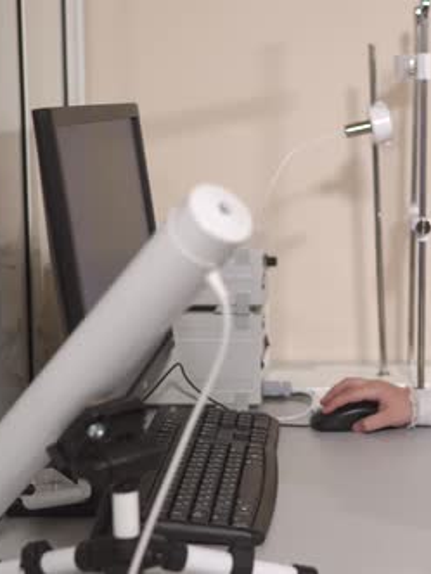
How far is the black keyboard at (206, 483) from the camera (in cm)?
113.8
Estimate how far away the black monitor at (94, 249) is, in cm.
112.9
